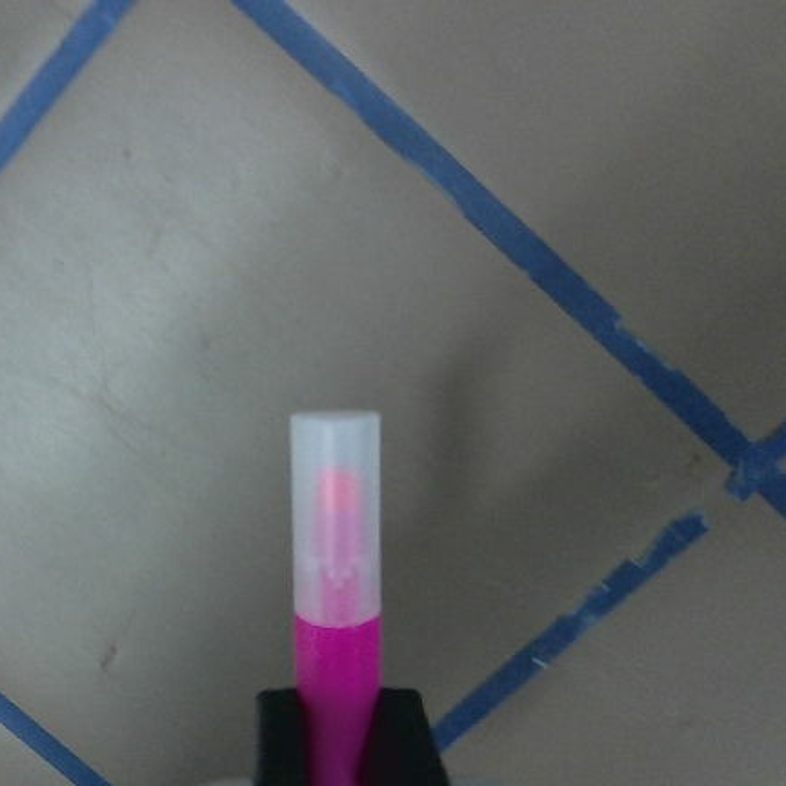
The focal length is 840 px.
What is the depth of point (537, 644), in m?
0.278
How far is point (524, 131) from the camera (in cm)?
24.2
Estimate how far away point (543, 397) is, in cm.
25.9
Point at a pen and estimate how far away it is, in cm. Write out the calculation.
Pixel: (333, 444)
Endpoints: (295, 642), (378, 642)
Size in pixels = 378 - 295 = 83 px
True size ~ 1.6 cm
Distance from the camera = focal length * true size / size in pixels = 840 * 1.6 / 83 = 16.2 cm
